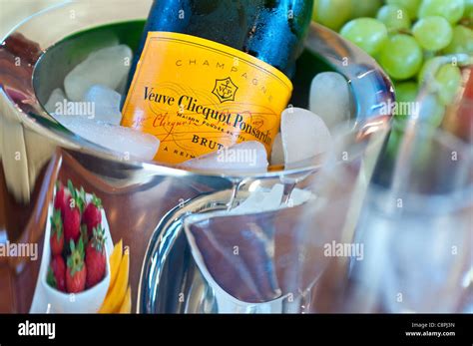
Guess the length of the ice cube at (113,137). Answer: approx. 5.0 cm
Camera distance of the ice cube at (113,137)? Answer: approx. 44.0 cm
